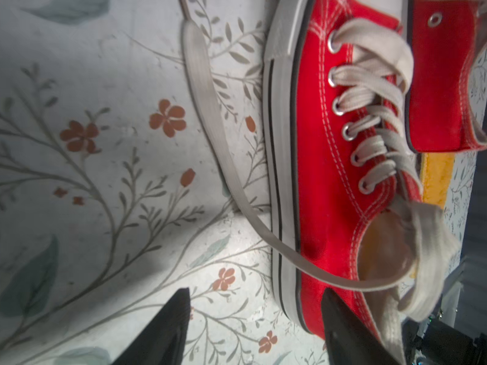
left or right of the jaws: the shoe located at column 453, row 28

Right, that's it.

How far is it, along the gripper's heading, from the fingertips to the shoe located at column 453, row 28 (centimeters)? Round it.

Still 12 cm.

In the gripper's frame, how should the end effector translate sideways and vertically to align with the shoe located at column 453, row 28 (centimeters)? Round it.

It's 15 cm to the right and 12 cm up in the gripper's frame.

